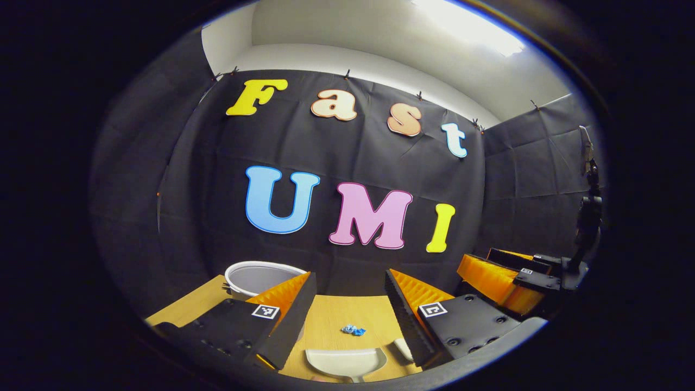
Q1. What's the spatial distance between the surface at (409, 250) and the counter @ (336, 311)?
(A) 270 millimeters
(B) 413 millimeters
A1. (B)

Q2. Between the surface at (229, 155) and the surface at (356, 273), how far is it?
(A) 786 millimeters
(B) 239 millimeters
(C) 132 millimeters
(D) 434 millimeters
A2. (A)

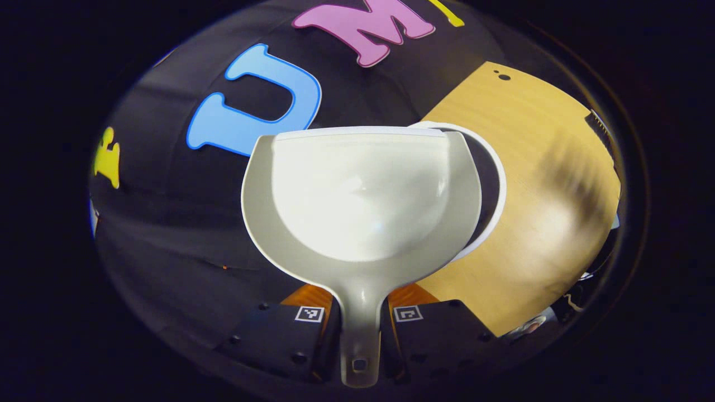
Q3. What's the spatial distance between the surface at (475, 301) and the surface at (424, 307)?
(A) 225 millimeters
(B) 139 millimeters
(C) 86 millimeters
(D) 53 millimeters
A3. (A)

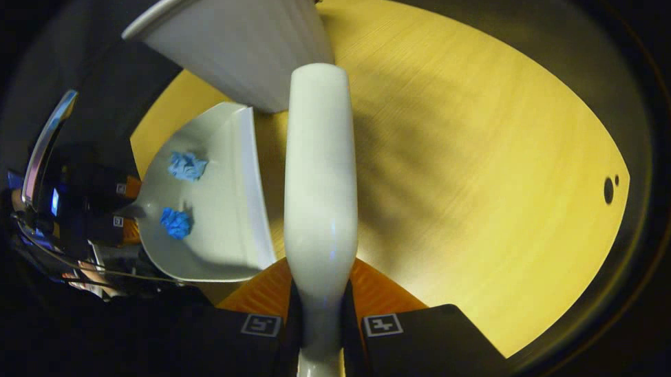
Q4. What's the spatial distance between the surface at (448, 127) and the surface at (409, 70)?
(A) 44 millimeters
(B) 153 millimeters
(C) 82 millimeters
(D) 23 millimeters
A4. (C)

